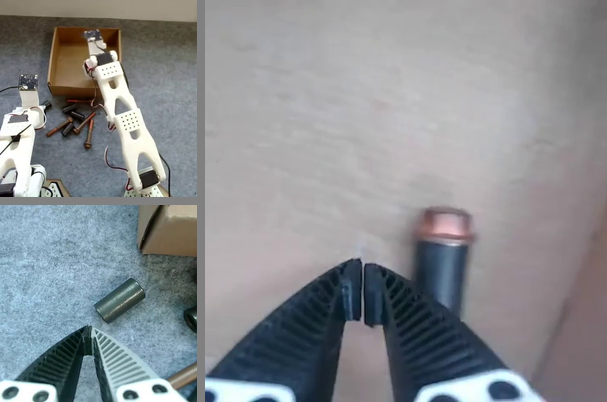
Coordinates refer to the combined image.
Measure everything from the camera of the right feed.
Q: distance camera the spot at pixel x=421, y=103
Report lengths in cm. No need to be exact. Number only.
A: 13
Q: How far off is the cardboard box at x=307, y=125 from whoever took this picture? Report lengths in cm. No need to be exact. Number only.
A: 14
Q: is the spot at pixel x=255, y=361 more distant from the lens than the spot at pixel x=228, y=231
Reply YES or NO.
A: NO.
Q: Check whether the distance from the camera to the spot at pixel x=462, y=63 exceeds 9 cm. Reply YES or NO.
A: YES.
